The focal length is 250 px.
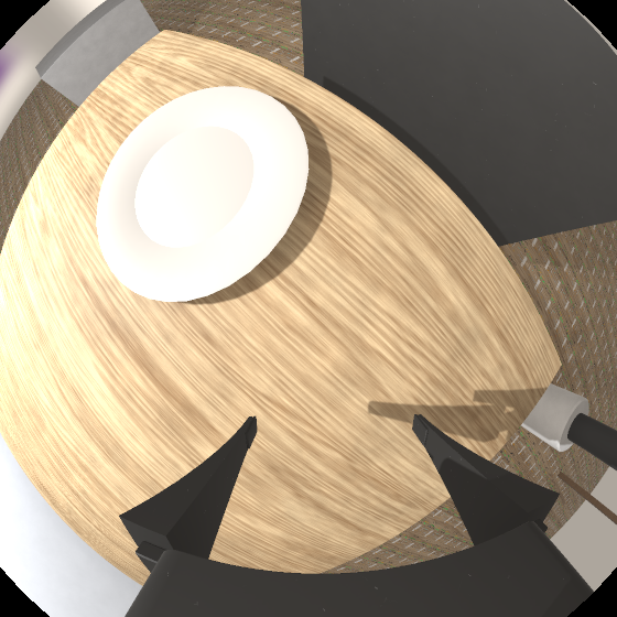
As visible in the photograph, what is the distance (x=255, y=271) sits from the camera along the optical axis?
0.201 m

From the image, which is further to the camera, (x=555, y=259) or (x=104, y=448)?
(x=555, y=259)

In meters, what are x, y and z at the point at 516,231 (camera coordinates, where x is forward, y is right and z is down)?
(0.488, 0.558, -0.206)

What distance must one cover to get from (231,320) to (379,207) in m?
0.158

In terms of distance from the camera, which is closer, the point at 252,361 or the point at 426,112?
the point at 252,361

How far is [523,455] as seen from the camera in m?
0.944

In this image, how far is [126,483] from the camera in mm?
221

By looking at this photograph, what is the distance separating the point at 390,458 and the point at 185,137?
0.384 metres

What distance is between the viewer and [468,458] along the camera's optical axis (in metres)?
0.075

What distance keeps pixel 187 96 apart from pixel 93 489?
0.580 m

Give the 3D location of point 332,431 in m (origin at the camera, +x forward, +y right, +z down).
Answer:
(0.209, 0.022, 0.112)

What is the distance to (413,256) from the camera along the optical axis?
198 mm

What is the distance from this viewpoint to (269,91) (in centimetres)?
19.0

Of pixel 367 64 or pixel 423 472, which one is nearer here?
pixel 423 472

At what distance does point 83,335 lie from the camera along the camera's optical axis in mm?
209

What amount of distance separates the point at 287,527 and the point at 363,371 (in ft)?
0.724

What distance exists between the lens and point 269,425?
0.210 m

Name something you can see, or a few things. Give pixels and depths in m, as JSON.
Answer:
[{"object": "plate", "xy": [201, 193], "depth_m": 0.194}]
